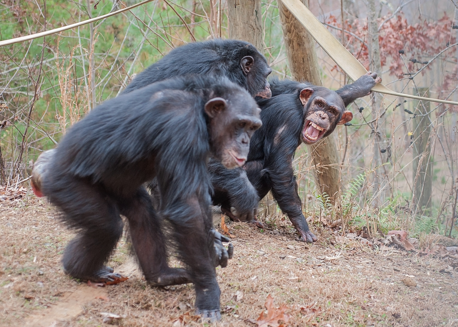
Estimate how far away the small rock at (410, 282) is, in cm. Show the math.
Endpoints: (401, 280), (416, 284)
Real size ≈ 17.5 cm
Size in pixels = sqrt((416 - 401)^2 + (284 - 280)^2) = 16 px
Focal length ≈ 420 px
Depth = focal length * real size / size in pixels = 420 * 17.5 / 16 = 459.4 cm
